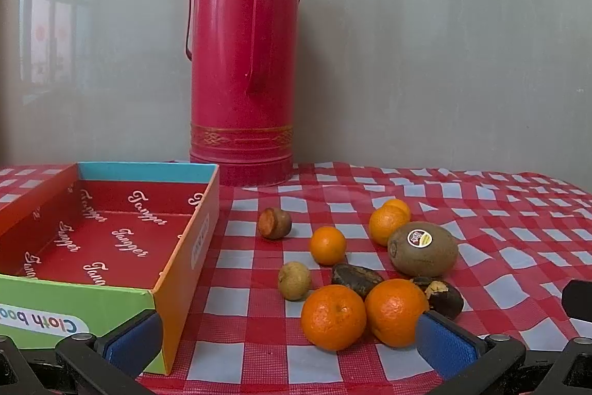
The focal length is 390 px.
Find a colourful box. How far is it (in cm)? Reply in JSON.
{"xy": [105, 242], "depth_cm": 32.7}
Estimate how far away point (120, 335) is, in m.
0.102
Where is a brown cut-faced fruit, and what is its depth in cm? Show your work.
Pixel: (274, 224)
Opposite edges: (257, 224), (291, 224)
Apparent size = 291 - 257 = 34 px
Real size ≈ 3.2 cm
Depth = focal length × real size / apparent size = 390 × 3.2 / 34 = 36.7 cm
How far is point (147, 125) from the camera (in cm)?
60.4
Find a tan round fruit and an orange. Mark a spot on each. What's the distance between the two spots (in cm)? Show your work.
Tan round fruit: pixel (294, 277), depth ≈ 26.3 cm
Orange: pixel (335, 319), depth ≈ 20.7 cm
Offset in the image plane ≈ 2.7 cm
Depth offset = 26.3 - 20.7 = 5.6 cm
Total distance = √(offset in the image plane² + depth offset²) = √(2.7² + 5.6²) = 6.2 cm
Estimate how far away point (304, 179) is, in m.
0.534
